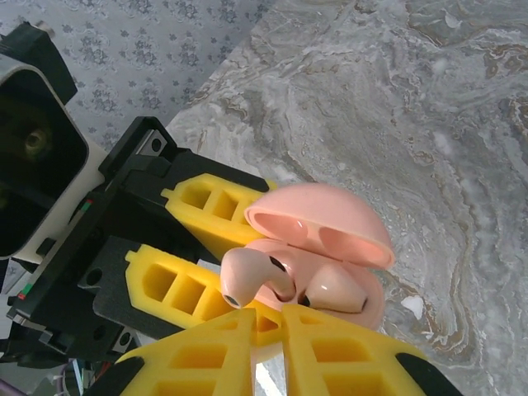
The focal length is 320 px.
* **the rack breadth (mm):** no rack in this image
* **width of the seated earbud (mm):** 16
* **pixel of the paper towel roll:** paper towel roll not visible
